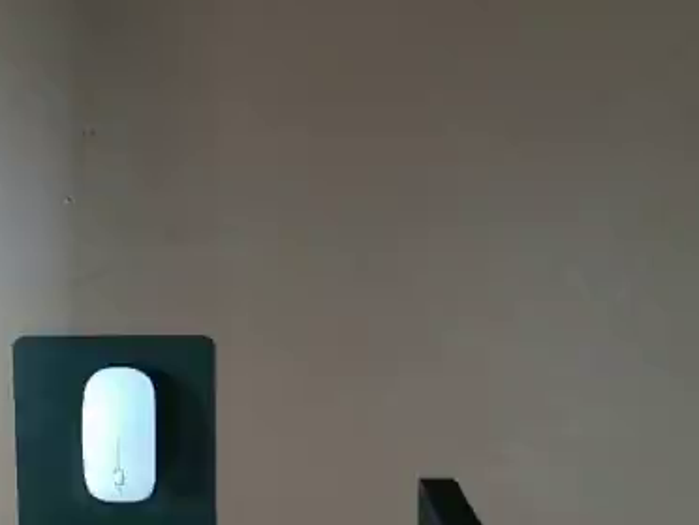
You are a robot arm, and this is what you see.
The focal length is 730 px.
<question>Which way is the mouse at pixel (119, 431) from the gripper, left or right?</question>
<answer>left</answer>
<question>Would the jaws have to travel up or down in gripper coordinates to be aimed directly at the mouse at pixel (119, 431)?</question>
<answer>down</answer>
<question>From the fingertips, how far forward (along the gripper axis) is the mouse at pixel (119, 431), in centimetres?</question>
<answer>39.4 centimetres</answer>
